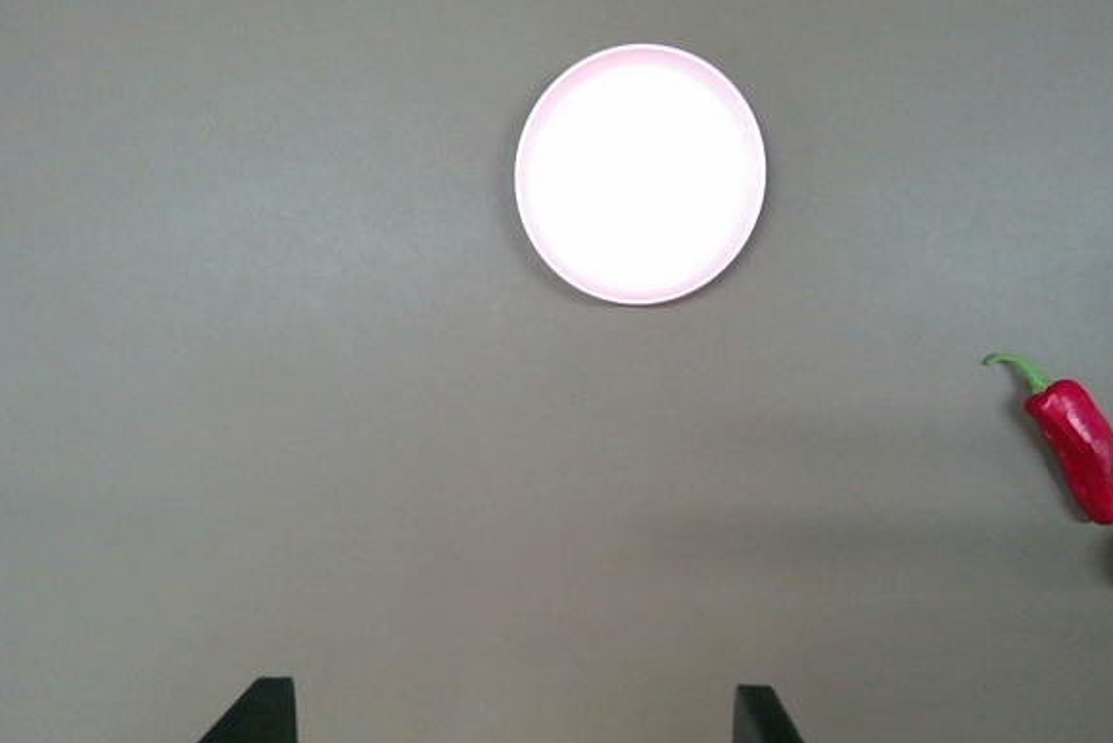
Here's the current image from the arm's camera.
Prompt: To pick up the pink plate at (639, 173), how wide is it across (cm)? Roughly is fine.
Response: around 20 centimeters

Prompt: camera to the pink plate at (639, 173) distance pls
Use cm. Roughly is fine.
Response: around 60 centimeters

